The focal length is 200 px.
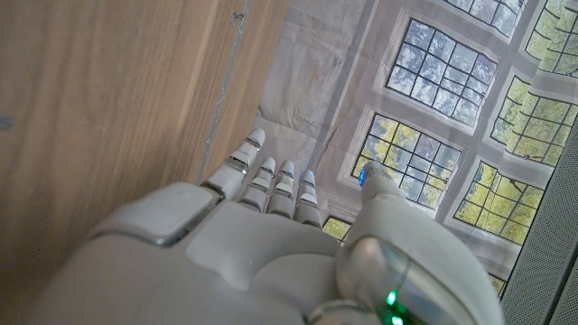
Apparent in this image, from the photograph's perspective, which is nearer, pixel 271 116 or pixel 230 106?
pixel 230 106

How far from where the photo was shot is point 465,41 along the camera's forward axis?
518 mm

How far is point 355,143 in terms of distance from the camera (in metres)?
0.533

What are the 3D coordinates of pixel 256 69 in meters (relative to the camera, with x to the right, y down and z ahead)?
(-0.072, -0.183, 0.396)

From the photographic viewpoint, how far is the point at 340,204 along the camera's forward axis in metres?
0.553

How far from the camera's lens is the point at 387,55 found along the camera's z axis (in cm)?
51.2

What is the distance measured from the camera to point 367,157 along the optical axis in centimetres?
53.9

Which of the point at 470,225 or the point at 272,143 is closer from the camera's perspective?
the point at 272,143

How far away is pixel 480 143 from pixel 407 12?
1.248 ft

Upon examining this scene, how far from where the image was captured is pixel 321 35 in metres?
0.514

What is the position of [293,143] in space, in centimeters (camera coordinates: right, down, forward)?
(0.3, -6.3, 53.5)

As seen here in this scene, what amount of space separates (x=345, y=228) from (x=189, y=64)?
0.512 m

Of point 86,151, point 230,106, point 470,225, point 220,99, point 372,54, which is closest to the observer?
point 86,151

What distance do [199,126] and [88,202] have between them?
0.130 meters

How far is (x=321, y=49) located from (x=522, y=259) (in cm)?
84.2

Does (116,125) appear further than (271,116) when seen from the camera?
No

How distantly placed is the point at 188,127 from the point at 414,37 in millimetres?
580

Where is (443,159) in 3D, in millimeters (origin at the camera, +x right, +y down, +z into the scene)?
(417, -26, 554)

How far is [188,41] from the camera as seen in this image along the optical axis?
169 millimetres

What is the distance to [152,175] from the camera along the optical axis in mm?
178

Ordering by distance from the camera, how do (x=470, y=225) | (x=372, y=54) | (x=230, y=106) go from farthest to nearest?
(x=470, y=225), (x=372, y=54), (x=230, y=106)

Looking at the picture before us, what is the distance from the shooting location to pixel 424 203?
567 mm

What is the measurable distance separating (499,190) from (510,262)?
21.5 cm
